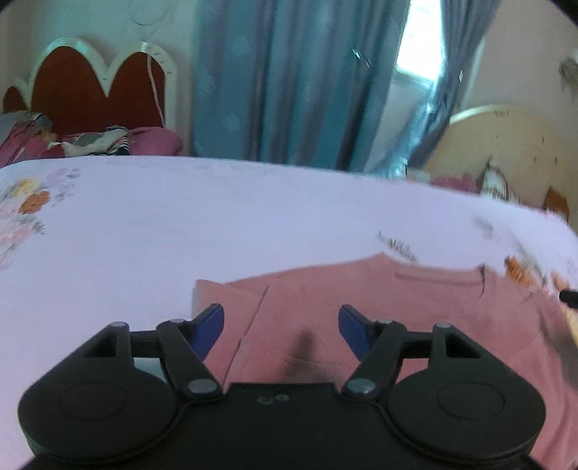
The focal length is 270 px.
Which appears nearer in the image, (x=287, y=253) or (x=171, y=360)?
(x=171, y=360)

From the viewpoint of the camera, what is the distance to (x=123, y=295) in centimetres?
20.6

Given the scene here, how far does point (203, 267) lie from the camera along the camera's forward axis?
0.25 m

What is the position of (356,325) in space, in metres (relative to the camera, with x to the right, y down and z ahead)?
(0.035, 0.040, 0.121)

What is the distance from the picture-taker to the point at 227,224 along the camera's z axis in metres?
0.30

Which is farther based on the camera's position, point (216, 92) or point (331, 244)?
point (216, 92)

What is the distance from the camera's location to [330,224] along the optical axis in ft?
1.07

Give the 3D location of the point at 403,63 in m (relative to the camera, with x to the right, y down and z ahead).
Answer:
(0.594, -0.882, 0.996)

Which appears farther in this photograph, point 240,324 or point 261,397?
point 240,324

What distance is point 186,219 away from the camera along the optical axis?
0.973ft

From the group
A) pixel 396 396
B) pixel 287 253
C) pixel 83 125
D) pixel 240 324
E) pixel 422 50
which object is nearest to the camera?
pixel 396 396

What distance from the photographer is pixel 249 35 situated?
865 mm

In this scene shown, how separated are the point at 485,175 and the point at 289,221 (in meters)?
1.53

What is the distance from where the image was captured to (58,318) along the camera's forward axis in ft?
0.55

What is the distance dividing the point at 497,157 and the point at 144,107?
1994 millimetres

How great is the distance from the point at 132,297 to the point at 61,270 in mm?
98

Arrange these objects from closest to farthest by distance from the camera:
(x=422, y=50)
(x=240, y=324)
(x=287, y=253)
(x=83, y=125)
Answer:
(x=240, y=324)
(x=287, y=253)
(x=422, y=50)
(x=83, y=125)

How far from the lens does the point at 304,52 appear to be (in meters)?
0.94

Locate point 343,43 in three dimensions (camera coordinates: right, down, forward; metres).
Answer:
(0.262, -0.853, 0.888)

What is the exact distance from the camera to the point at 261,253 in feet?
0.90

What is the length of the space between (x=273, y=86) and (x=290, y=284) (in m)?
1.07

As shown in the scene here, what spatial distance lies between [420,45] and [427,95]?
0.27 m

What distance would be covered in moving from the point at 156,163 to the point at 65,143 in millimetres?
822
